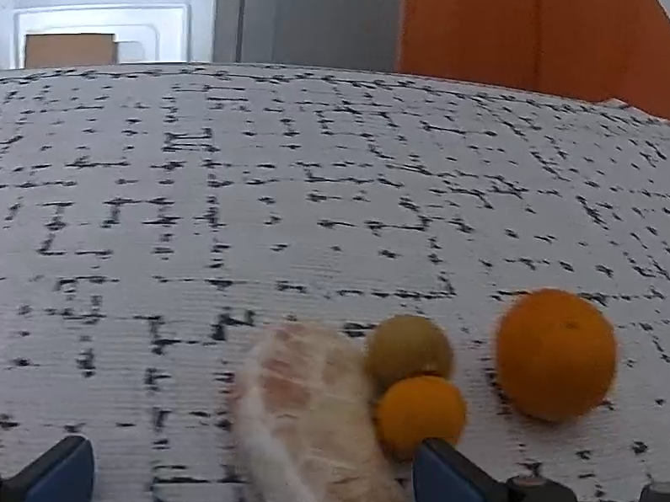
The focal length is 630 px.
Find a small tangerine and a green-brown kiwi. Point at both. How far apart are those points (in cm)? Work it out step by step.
Small tangerine: pixel (420, 416), depth ≈ 16.1 cm
Green-brown kiwi: pixel (408, 350), depth ≈ 17.9 cm
Difference in the image plane ≈ 1.6 cm
Depth difference = 17.9 - 16.1 = 1.8 cm
Distance = √(difference in the image plane² + depth difference²) = √(1.6² + 1.8²) = 2.4 cm
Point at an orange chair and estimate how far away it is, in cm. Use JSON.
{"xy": [540, 8], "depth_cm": 69.7}
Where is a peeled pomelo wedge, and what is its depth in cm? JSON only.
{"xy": [325, 454], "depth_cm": 15.1}
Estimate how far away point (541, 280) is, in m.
0.247
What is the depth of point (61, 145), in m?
0.314
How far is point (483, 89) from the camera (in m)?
0.455
